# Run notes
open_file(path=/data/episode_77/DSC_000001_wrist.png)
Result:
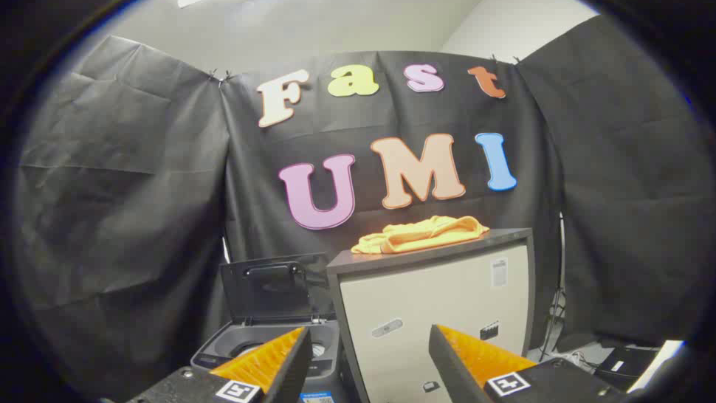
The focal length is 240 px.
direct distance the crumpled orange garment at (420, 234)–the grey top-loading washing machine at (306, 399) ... 16.9 inches
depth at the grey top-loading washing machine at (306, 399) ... 11.6 inches
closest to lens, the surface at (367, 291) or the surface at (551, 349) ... the surface at (367, 291)
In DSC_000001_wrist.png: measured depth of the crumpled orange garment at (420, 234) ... 15.6 inches
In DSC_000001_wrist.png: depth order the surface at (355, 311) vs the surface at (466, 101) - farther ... the surface at (466, 101)
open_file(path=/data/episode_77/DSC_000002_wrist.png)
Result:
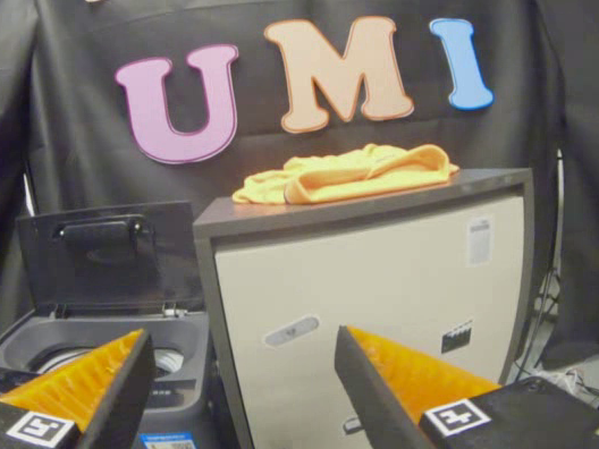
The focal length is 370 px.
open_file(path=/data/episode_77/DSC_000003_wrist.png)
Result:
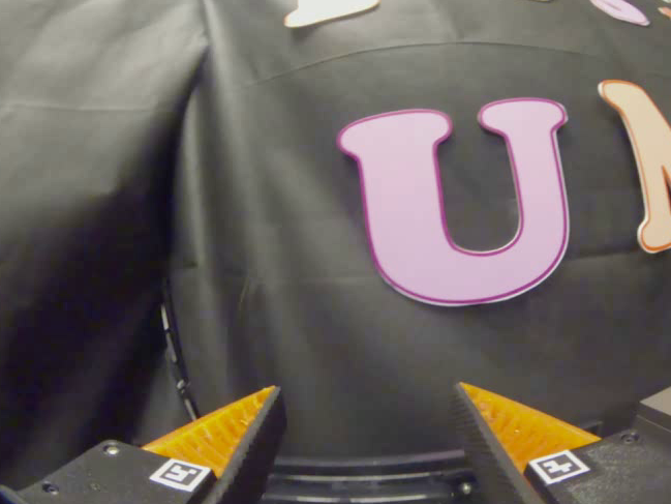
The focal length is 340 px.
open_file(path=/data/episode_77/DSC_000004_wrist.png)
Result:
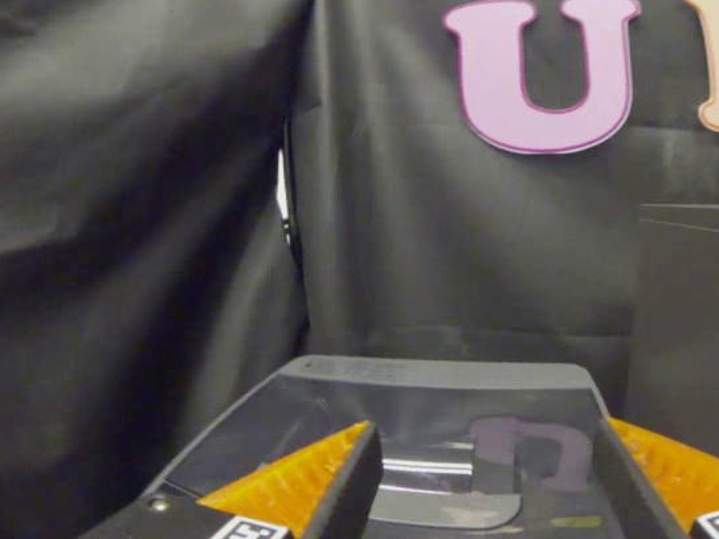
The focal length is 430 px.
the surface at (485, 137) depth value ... 24.0 inches
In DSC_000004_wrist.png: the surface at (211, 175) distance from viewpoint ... 21.1 inches
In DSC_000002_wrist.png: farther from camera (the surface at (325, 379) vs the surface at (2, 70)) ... the surface at (2, 70)
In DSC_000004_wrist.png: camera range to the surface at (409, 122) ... 25.5 inches
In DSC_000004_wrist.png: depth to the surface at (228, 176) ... 22.2 inches
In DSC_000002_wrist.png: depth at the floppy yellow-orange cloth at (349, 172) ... 14.7 inches
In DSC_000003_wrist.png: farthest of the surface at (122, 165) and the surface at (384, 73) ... the surface at (384, 73)
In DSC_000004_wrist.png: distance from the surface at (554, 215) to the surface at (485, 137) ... 6.8 inches
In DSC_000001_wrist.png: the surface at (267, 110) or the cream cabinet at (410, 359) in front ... the cream cabinet at (410, 359)
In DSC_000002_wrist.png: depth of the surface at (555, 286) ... 42.1 inches
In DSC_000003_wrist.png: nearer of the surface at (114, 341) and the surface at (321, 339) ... the surface at (114, 341)
